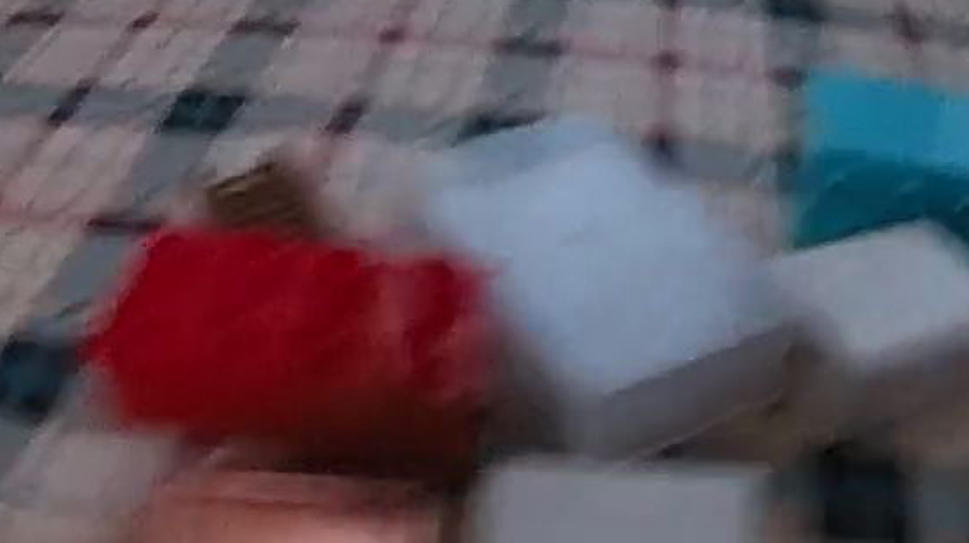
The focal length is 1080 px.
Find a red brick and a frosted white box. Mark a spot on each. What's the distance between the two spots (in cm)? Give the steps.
Red brick: at (286, 328), depth ≈ 17.0 cm
Frosted white box: at (599, 282), depth ≈ 19.5 cm
Offset in the image plane ≈ 5.6 cm
Depth offset = 19.5 - 17.0 = 2.5 cm
Distance = sqrt(offset in the image plane^2 + depth offset^2) = sqrt(5.6^2 + 2.5^2) = 6.1 cm
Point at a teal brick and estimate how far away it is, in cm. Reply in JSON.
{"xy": [927, 161], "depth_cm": 20.9}
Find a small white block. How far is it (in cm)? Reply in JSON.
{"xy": [888, 305], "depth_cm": 18.8}
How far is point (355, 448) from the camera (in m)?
0.173
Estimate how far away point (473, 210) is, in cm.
21.1
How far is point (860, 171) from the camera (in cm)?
21.5
